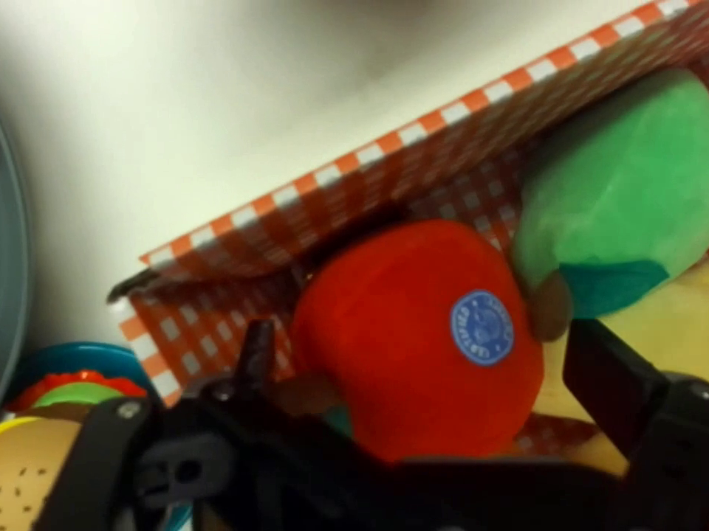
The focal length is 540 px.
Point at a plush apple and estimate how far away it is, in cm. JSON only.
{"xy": [399, 332], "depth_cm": 15.9}
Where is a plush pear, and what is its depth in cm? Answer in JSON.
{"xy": [636, 192], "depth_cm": 16.5}
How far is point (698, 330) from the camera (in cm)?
19.1
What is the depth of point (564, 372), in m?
0.16
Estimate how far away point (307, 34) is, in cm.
21.3
